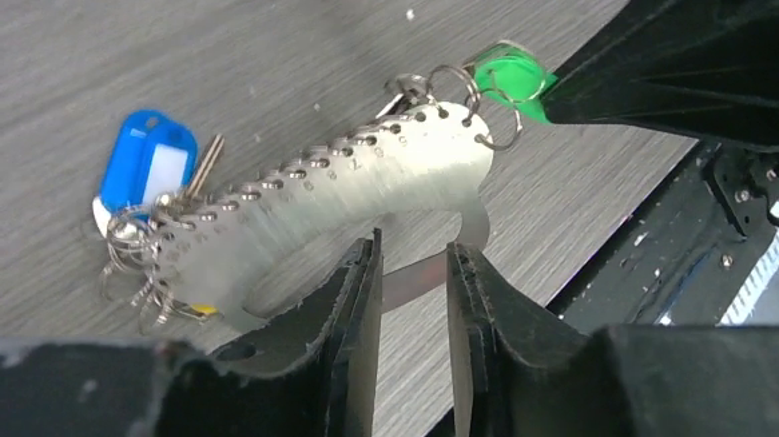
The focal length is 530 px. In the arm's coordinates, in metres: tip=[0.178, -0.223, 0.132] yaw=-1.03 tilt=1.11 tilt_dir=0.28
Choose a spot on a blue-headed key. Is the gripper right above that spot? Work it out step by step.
Blue-headed key: at (150, 161)
Where the gripper would land: (304, 260)
Gap right in the picture ≈ -0.069 m
Gap up in the picture ≈ 0.042 m
Picture right, in the arm's axes = (cos(yaw), sin(yaw)) = (cos(-1.03), sin(-1.03)) = (0.515, -0.857)
Picture up, in the arm's axes = (-sin(yaw), cos(yaw)) = (0.857, 0.515)
Move = gap right × picture right + gap up × picture up = -0.069 × (0.515, -0.857) + 0.042 × (0.857, 0.515) = (0.000, 0.081) m
New position = tip + move = (0.178, -0.223) + (0.000, 0.081) = (0.178, -0.142) m
Distance to move = √(0.000² + 0.081²) = 0.081 m
Lined up (within 0.02 m)? 0.081 ≥ 0.02, so no
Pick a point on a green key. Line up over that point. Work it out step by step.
Green key: at (511, 78)
Where the gripper would land: (304, 260)
Gap right in the picture ≈ 0.041 m
Gap up in the picture ≈ 0.062 m
Picture right, in the arm's axes = (cos(yaw), sin(yaw)) = (cos(-1.03), sin(-1.03)) = (0.515, -0.857)
Picture up, in the arm's axes = (-sin(yaw), cos(yaw)) = (0.857, 0.515)
Move = gap right × picture right + gap up × picture up = 0.041 × (0.515, -0.857) + 0.062 × (0.857, 0.515) = (0.074, -0.003) m
New position = tip + move = (0.178, -0.223) + (0.074, -0.003) = (0.252, -0.226) m
Distance to move = √(0.074² + (-0.003)²) = 0.074 m
Already lined up (within 0.02 m)? 0.074 ≥ 0.02, so no
